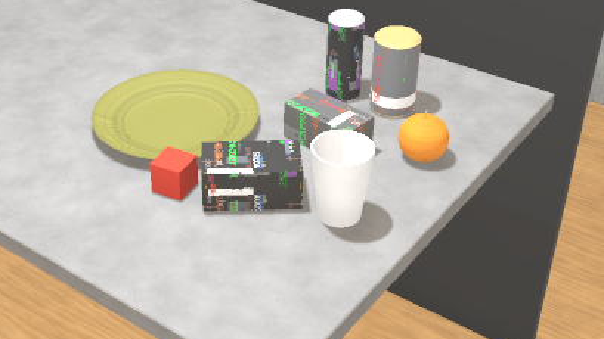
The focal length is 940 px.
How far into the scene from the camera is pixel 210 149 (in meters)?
1.219

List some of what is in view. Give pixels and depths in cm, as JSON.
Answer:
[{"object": "block", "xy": [173, 173], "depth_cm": 120.6}, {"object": "can", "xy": [395, 71], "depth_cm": 135.1}, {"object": "cup", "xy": [341, 180], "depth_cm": 113.9}]

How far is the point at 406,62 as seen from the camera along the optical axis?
1345 mm

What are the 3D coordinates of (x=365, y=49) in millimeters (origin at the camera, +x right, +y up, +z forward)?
(105, 199, 1570)

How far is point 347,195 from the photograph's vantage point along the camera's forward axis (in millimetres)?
1157

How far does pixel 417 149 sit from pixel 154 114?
15.45 inches

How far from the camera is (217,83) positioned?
1443 mm

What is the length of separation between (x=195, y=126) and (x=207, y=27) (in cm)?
32.1

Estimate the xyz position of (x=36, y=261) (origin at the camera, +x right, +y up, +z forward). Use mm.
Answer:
(-330, -115, 1152)

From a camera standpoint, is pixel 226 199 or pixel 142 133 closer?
pixel 226 199

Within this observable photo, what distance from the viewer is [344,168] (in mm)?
1126

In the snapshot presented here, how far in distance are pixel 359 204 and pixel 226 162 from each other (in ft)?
0.572

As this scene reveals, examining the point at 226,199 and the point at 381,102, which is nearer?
the point at 226,199

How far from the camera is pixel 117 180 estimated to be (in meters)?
1.261

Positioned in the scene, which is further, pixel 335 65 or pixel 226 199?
pixel 335 65

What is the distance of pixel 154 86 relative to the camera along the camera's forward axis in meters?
1.440

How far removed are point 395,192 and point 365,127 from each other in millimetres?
101

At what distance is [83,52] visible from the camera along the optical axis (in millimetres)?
1550
